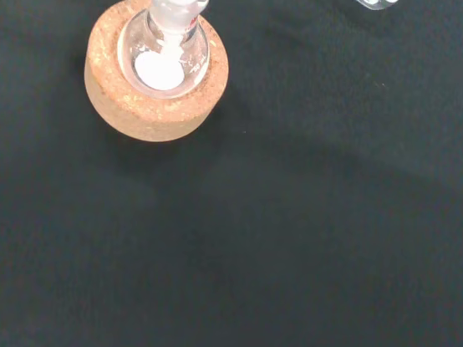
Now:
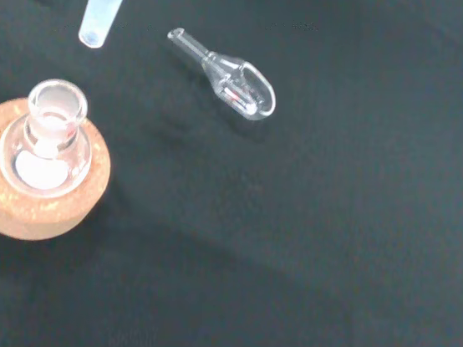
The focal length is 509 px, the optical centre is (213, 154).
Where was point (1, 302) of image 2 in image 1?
[134, 203]
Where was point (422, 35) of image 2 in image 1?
out of view
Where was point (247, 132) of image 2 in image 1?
[369, 25]
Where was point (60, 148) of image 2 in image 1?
[182, 40]
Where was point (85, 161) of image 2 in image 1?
[204, 58]
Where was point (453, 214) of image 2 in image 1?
out of view
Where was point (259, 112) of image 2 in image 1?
[383, 0]
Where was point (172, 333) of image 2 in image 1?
[303, 234]
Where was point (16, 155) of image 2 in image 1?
[134, 57]
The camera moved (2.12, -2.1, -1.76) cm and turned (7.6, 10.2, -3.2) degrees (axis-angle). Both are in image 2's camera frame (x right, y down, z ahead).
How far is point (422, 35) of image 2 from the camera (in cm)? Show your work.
Same point in image 1: out of view, so can't triangulate
Depth ≈ 65.1 cm
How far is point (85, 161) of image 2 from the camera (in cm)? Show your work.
Same point in image 1: (204, 58)
Lens distortion: small
With the camera's turn undone = (204, 58) rotated by (-7.6, -10.2, 3.2) degrees = (116, 123)
Disparity in y = 123 − 161 = -38 px
Pixels from centre = 123 − 154 = -31 px
Depth = (focal length × move down − pixels from centre × move ahead) / disparity = (509 × (-2.1) − (-31) × (-1.76)) / (-38) = (-1068.9 − 54.56) / (-38) = -1123.46 / (-38) = 29.6 cm
